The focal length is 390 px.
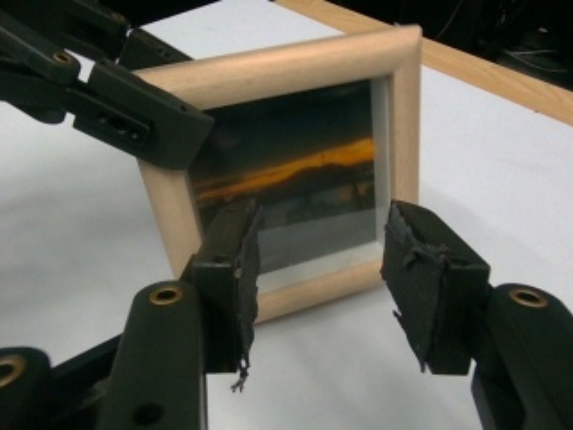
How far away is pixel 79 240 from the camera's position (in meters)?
0.24

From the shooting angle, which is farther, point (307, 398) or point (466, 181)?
point (466, 181)

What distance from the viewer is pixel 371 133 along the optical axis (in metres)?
0.17

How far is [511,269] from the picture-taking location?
0.22m

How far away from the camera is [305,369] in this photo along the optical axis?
0.18 meters

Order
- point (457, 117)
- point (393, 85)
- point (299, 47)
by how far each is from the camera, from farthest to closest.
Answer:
point (457, 117) > point (393, 85) > point (299, 47)

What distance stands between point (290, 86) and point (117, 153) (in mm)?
204

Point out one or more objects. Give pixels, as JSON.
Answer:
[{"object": "orange band", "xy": [290, 165]}]

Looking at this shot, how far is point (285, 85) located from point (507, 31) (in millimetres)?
1880

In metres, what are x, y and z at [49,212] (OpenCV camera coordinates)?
(-0.157, -0.002, 0.256)

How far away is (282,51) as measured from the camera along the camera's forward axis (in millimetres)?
138

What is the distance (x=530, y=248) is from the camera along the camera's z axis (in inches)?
9.02

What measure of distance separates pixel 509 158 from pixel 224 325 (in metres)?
0.28

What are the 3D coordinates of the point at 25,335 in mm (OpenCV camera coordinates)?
(-133, 62, 197)

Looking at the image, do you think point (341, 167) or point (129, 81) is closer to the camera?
point (129, 81)

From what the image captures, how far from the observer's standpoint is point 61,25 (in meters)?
0.15

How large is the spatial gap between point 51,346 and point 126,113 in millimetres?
138

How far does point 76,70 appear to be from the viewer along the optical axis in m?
0.11
